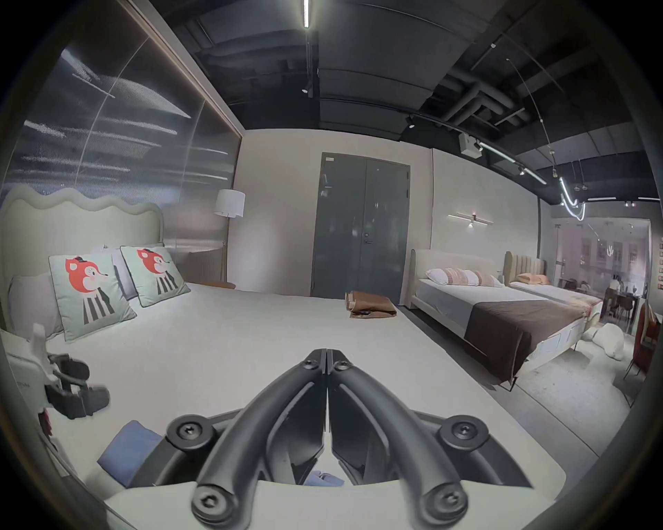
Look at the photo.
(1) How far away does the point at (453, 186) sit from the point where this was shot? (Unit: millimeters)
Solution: 2875 millimeters
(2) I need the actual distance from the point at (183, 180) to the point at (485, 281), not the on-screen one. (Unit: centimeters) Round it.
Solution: 425 centimeters
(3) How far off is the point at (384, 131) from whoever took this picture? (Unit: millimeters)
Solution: 2595 millimeters
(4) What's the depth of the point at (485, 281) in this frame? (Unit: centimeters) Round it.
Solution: 247 centimeters
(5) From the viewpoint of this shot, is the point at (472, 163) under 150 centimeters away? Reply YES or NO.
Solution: NO
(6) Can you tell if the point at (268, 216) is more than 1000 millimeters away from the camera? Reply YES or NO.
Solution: YES
